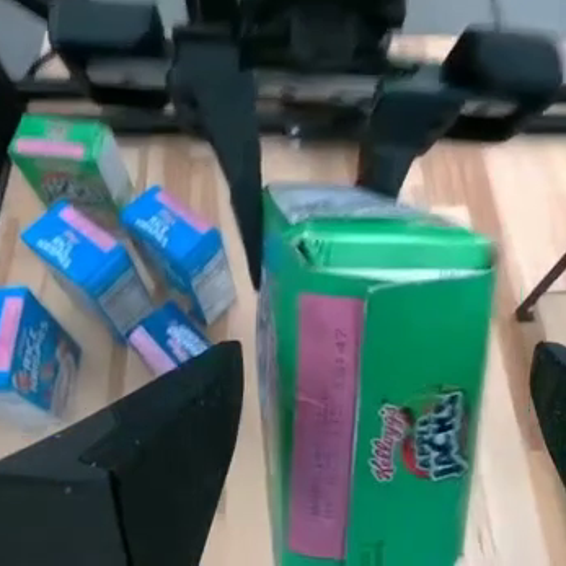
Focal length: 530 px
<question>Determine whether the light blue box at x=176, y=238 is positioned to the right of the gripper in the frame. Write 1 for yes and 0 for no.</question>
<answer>0</answer>
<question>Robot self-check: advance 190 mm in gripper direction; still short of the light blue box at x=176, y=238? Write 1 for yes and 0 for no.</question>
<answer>1</answer>
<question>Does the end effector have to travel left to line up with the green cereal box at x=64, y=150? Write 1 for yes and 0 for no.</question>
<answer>1</answer>
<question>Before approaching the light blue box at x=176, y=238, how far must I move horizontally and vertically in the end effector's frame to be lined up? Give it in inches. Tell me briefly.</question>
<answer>The gripper should go 5.4 in left and 2.3 in down.</answer>
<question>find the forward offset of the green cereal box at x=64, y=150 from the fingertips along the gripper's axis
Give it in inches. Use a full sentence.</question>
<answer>Looking down the gripper's axis, the fingertips are behind the green cereal box at x=64, y=150 by 13.7 in.</answer>
